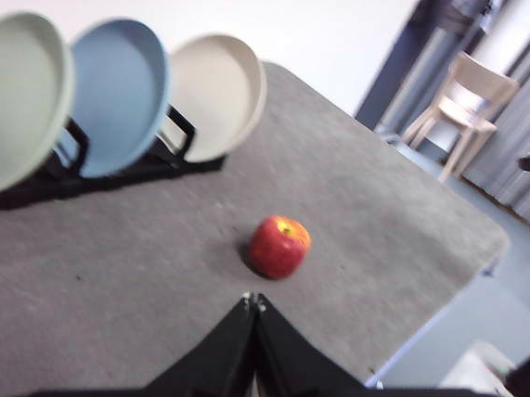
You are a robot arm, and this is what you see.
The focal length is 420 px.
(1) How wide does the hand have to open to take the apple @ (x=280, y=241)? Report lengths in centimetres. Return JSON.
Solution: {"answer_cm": 6.6}
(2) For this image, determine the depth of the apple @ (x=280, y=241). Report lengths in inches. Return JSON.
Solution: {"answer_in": 19.3}
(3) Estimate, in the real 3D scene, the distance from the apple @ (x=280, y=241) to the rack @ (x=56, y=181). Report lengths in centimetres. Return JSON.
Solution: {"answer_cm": 26.6}
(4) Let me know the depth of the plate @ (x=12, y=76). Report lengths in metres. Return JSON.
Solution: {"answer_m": 0.457}
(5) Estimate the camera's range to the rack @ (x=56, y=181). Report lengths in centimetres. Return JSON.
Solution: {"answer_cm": 48.3}
